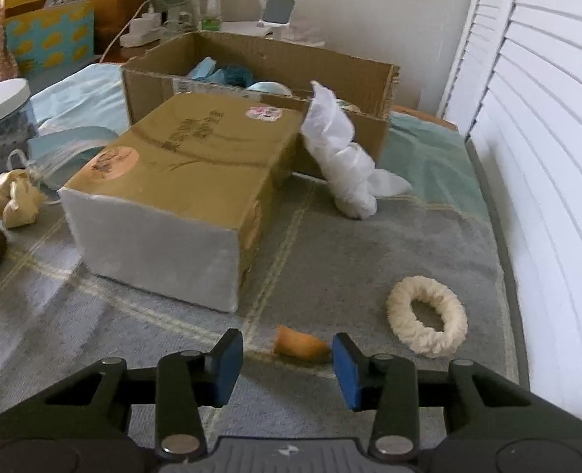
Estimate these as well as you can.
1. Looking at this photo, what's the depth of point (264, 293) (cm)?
Roughly 19.0 cm
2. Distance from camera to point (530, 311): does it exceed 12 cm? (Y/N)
Y
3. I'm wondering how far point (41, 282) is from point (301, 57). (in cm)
Roughly 31.1 cm
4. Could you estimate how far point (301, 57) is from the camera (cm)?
Roughly 34.1 cm
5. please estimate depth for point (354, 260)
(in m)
Roughly 0.211 m
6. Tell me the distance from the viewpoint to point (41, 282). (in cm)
Roughly 17.5 cm
